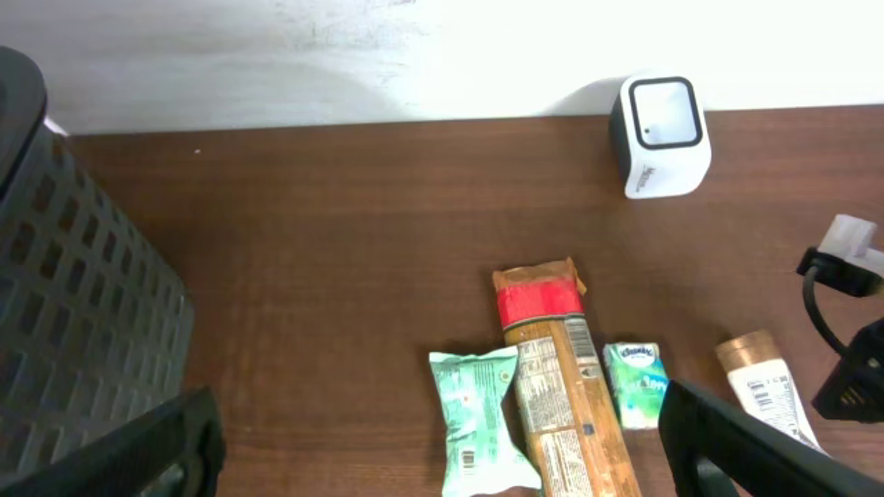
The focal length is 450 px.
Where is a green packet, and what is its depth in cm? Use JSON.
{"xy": [633, 365], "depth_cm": 41.7}
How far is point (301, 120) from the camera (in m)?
0.630
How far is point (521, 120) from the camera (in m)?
0.616
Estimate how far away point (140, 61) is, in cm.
54.8
